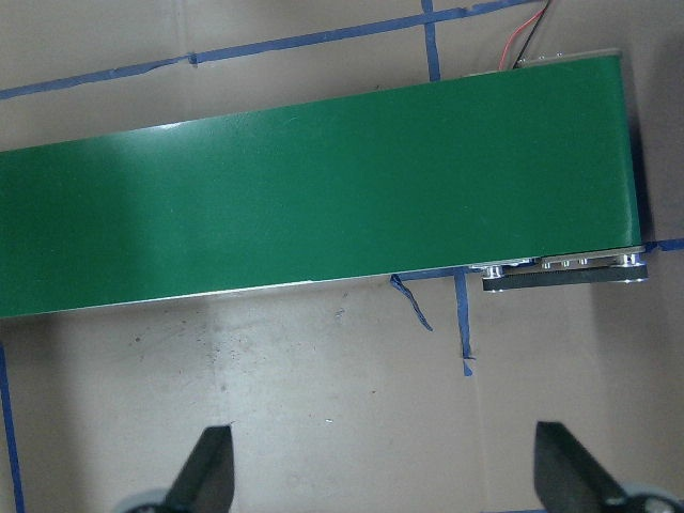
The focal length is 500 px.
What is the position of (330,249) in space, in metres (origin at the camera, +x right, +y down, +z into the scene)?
(-0.011, -0.006, 0.416)

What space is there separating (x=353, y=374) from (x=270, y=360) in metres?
0.083

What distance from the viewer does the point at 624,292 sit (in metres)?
0.455

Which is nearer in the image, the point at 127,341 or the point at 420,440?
the point at 420,440

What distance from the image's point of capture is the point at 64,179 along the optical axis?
44.4 centimetres

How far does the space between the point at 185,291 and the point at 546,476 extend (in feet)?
1.162

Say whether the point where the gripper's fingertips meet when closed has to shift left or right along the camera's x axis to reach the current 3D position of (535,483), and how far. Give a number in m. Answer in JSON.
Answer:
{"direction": "right", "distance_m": 0.044}

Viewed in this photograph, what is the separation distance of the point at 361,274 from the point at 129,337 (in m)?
0.265

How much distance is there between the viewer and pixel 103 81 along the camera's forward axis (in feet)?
1.680

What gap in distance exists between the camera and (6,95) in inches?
20.67

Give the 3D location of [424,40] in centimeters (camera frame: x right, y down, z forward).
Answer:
(7.7, -20.6, 47.2)

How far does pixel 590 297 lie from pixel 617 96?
179mm

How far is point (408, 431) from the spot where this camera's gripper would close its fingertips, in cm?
34.4

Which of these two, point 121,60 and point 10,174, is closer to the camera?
point 10,174

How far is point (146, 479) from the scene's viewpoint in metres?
0.514

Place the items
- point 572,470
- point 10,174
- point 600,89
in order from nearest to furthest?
point 572,470 → point 600,89 → point 10,174

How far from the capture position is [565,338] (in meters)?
0.463

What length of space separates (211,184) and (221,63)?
0.148 metres

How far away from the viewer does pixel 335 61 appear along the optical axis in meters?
0.483

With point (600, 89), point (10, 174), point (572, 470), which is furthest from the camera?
point (10, 174)

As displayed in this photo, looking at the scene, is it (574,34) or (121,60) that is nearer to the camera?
(574,34)

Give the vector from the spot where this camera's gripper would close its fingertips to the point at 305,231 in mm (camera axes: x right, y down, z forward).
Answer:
(-45, -79, 259)

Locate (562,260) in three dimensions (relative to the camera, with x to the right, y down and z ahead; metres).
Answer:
(0.172, 0.003, 0.391)

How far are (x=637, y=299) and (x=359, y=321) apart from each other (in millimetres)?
256

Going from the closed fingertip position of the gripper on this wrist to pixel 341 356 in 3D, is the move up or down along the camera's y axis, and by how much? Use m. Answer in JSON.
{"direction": "down", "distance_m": 0.040}

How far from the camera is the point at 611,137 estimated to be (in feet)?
1.271

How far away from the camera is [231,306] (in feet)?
1.641
